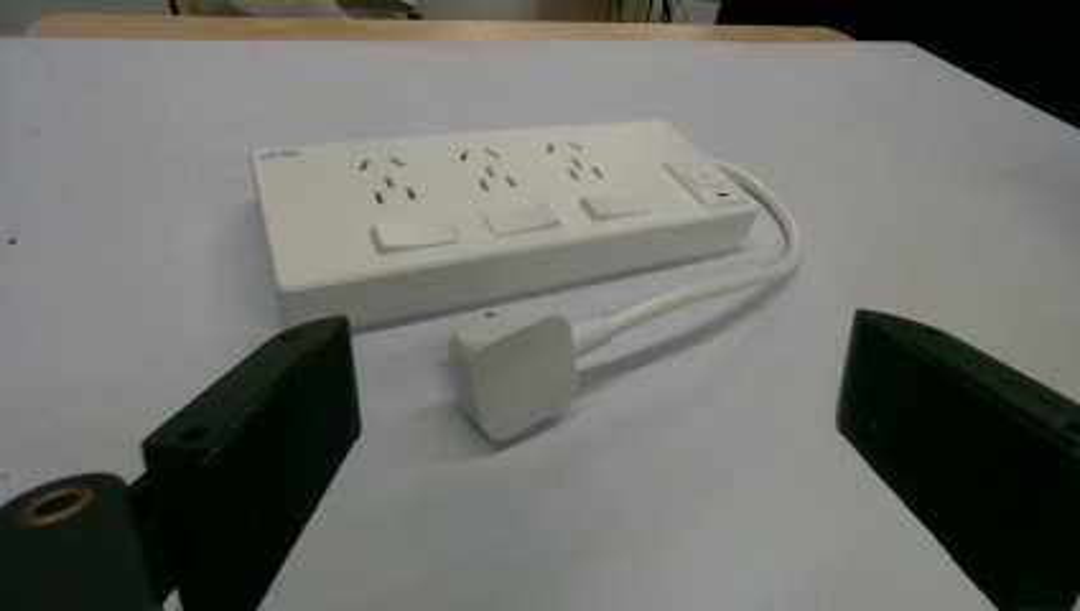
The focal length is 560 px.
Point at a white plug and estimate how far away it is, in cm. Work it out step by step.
Pixel: (510, 352)
Opposite edges: (459, 394), (575, 348)
Apparent span = √((575 - 459)² + (394 - 348)²) = 125 px
Physical span ≈ 3.8 cm
Distance = focal length × physical span / apparent span = 560 × 3.8 / 125 = 17.0 cm
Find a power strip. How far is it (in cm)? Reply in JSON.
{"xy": [426, 225], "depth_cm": 20.6}
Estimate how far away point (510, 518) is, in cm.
16.1
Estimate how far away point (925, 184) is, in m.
0.369
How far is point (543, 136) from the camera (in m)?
0.272
